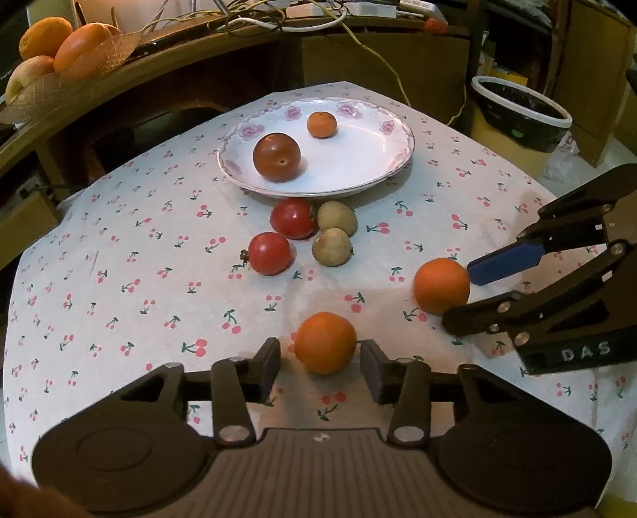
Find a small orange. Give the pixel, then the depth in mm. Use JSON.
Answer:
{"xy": [322, 125], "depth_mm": 279}

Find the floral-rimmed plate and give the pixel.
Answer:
[382,166]

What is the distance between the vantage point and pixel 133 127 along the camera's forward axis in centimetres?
35.4

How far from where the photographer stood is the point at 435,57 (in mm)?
461

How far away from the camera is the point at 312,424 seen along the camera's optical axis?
0.145m

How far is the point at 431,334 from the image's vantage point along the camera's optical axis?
171mm

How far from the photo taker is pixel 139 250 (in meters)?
0.227

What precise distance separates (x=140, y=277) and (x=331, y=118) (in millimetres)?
239

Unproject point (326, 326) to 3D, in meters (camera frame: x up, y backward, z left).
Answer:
(-0.025, -0.144, -0.003)

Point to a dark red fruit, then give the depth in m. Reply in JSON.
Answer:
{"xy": [277, 156], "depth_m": 0.231}

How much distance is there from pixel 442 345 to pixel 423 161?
0.192 m

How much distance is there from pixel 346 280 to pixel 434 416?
104 mm

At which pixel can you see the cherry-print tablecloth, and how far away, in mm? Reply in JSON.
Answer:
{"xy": [120, 279], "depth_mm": 209}

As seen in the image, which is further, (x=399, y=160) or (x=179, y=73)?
(x=179, y=73)

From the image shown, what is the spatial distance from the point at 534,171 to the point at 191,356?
73.8cm

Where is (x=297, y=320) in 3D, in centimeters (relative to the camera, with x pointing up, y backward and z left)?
(-2.7, -18.4, 1.4)

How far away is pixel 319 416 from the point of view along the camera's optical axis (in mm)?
148

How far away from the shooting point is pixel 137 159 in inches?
12.82

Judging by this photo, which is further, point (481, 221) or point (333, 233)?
point (481, 221)

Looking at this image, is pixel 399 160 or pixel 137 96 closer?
pixel 399 160

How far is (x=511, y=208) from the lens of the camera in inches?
8.96
